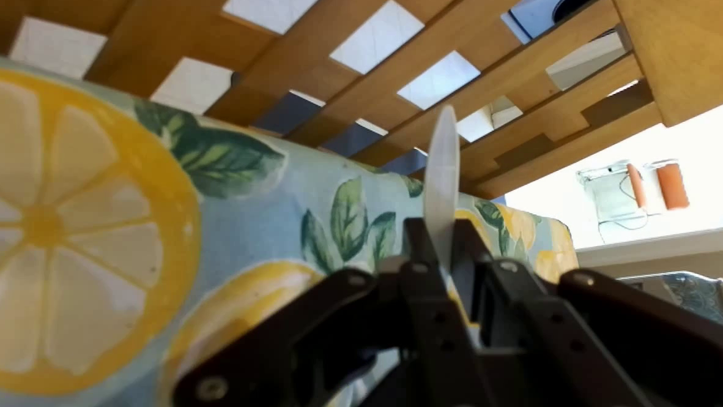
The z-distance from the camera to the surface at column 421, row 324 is 10 centimetres.
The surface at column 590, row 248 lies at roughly 237 centimetres from the camera.
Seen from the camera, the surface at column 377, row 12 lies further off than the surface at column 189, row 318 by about 6 centimetres.
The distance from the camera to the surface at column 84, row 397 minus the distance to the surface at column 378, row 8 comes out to -8 centimetres.
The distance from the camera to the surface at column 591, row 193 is 390 centimetres.
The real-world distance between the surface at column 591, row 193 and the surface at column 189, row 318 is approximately 429 centimetres.
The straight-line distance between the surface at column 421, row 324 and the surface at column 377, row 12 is 14 centimetres.
